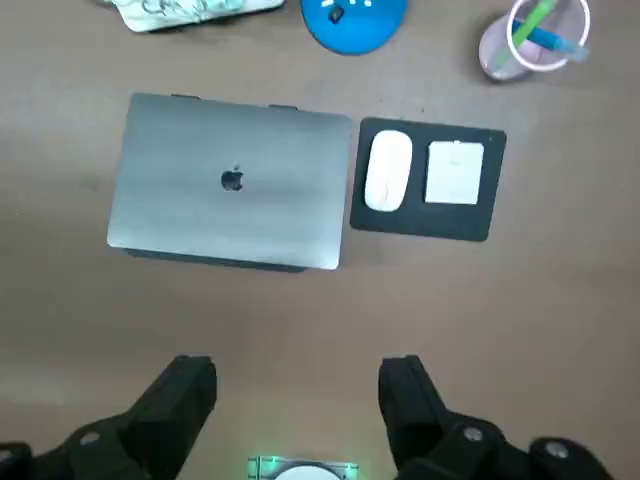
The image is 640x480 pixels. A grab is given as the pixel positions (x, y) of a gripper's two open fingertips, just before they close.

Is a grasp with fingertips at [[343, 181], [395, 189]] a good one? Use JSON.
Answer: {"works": false, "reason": "finger_hits_object"}

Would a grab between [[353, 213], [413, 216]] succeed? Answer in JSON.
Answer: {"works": false, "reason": "slips"}

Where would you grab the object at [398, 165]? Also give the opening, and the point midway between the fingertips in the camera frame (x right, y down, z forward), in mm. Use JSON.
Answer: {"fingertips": [[360, 167], [413, 175]], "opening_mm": 78, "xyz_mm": [92, -105, 557]}

